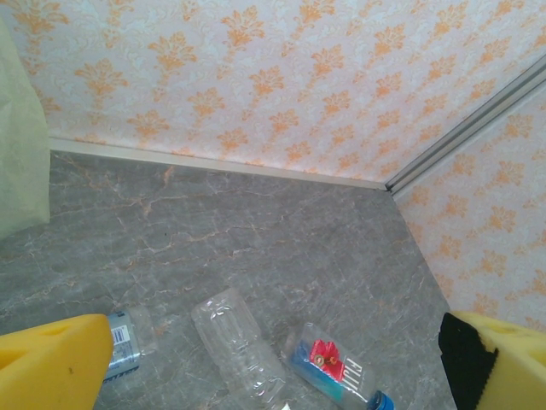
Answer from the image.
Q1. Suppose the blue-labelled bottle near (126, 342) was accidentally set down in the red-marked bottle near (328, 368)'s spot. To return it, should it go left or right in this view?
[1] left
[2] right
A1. 1

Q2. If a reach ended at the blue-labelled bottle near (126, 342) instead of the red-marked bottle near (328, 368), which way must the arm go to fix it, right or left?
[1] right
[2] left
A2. 1

